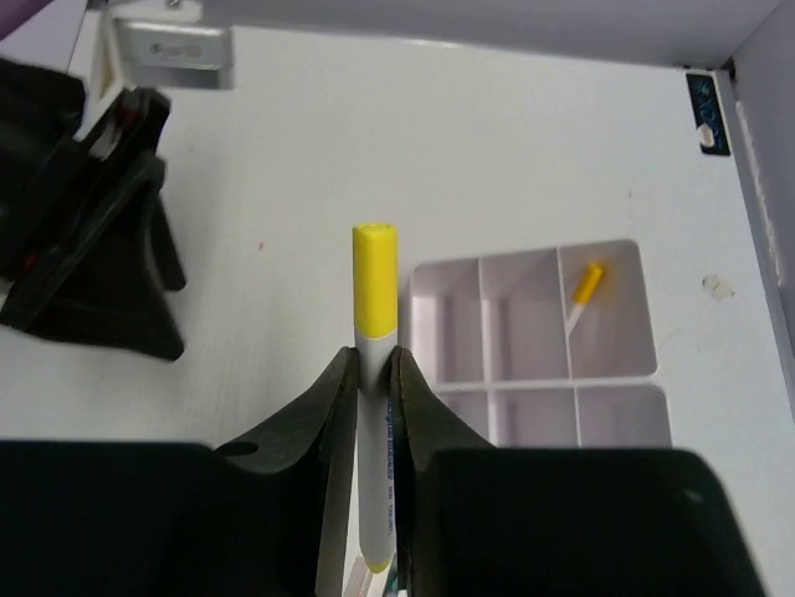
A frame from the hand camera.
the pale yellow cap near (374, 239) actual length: 3 centimeters
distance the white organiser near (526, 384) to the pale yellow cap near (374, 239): 22 centimeters
